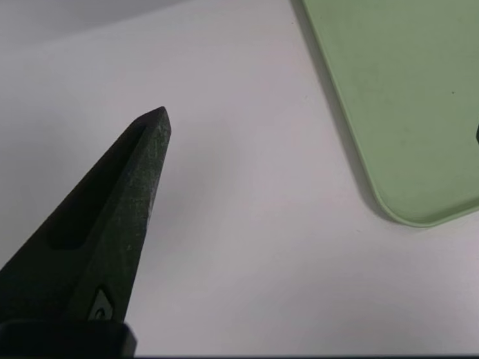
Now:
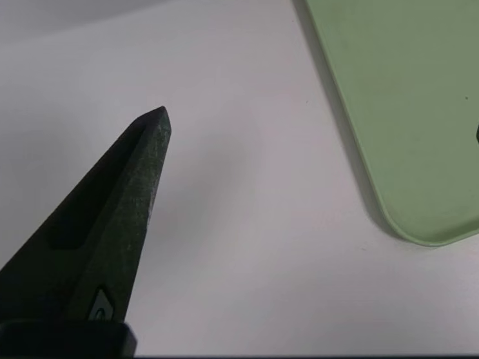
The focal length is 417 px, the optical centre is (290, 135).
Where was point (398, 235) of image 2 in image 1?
[390, 218]
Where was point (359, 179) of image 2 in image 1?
[354, 167]
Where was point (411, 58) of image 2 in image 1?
[402, 56]
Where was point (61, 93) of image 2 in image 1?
[80, 90]
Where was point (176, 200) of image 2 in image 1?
[187, 188]
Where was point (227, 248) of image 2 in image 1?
[234, 231]
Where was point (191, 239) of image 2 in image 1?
[201, 223]
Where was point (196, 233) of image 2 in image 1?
[205, 217]
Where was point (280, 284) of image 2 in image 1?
[282, 263]
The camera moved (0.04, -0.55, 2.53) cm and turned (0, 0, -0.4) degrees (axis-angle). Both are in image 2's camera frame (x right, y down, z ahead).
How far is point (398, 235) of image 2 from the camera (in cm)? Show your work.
In image 1: (390, 218)
Lens distortion: small
Corrected for the turn = (390, 218) rotated by (0, 0, 0.4) degrees = (389, 219)
Shift in y = 219 - 235 = -16 px
Pixels from centre = 219 - 135 = 84 px
Depth = (focal length * move down - pixels from centre * move ahead) / shift = (417 * (-0.55) - 84 * 2.53) / (-16) = (-229.35 - 212.52) / (-16) = -441.87 / (-16) = 27.6 cm
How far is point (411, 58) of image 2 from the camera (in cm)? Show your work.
In image 1: (402, 56)
Lens distortion: small
Corrected for the turn = (402, 56) rotated by (0, 0, 0.4) degrees = (403, 57)
Shift in x = 403 - 411 = -8 px, too small to triangulate
Depth by eye: about 29.9 cm
